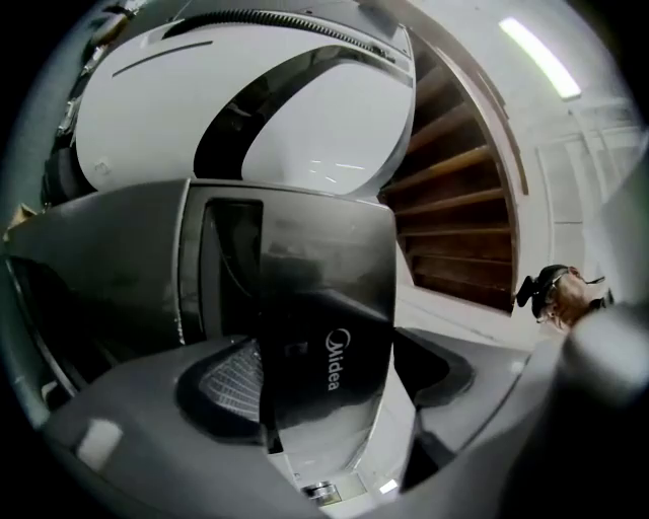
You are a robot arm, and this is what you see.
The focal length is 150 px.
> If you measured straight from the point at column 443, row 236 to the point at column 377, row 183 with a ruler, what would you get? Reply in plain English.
Around 1338 millimeters.
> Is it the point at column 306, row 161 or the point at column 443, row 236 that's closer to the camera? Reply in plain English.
Going with the point at column 306, row 161.
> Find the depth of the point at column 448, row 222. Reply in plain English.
I'd estimate 1100 millimeters.
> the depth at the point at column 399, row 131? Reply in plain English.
That's 258 millimeters.
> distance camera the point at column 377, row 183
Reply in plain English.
It's 411 millimeters away.
